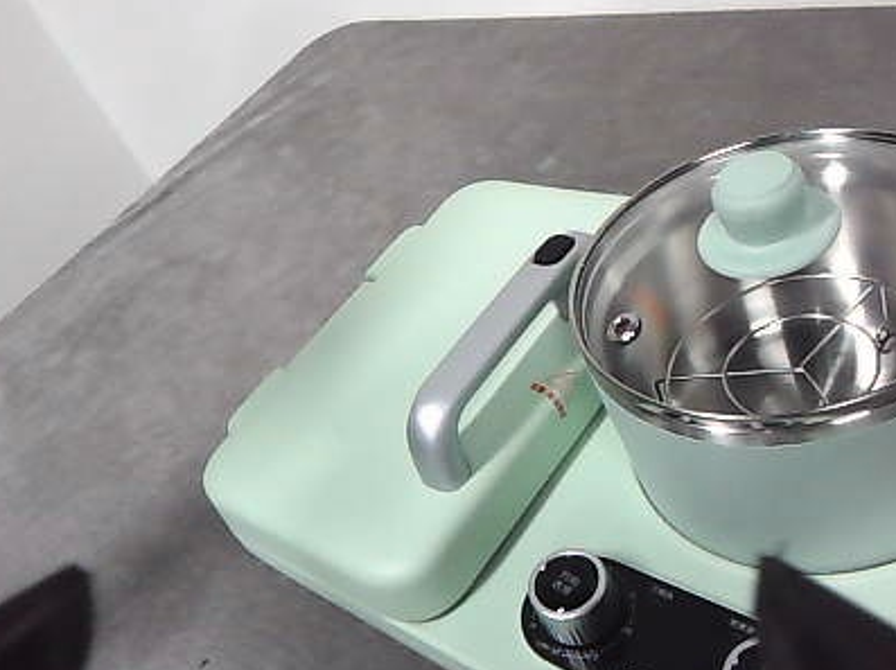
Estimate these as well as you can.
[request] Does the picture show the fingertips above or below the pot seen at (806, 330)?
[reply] The fingertips appear below the pot seen at (806, 330) in the picture.
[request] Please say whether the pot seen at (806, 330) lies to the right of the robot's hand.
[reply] Yes.
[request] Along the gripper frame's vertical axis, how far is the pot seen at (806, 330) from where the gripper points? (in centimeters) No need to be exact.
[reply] In the end effector's frame, the vertical correction needed to align with the pot seen at (806, 330) is 6 cm down.
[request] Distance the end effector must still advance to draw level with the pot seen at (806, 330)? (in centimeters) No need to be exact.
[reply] 25 cm from the fingertips.
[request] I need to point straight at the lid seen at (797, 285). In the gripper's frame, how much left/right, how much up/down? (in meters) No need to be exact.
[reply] Move the gripper 0.14 m right and 0.04 m down.
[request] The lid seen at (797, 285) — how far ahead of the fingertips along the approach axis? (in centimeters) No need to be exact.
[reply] The lid seen at (797, 285): 25 cm.
